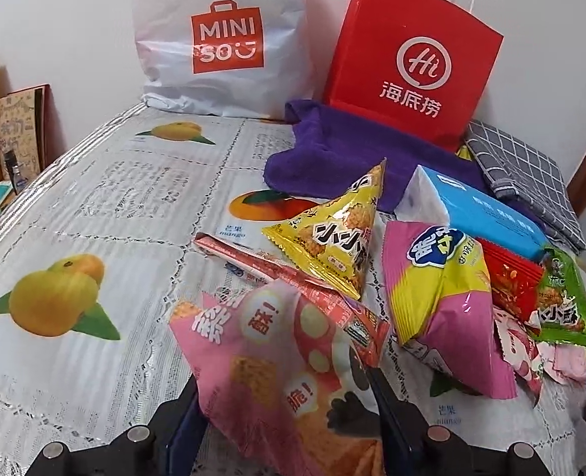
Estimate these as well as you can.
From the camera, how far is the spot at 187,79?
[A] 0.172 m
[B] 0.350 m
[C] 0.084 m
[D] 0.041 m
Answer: [B]
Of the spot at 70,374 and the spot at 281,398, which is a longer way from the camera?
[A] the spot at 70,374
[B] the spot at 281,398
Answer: [A]
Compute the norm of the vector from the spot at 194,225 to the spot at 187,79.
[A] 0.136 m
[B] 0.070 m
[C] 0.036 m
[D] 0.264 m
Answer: [D]
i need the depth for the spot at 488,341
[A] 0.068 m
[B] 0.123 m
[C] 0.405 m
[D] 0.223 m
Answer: [B]
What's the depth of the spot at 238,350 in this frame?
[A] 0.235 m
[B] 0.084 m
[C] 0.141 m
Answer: [B]
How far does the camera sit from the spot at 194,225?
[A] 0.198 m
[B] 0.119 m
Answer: [A]
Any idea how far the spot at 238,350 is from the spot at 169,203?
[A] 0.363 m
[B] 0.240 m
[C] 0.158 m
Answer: [C]
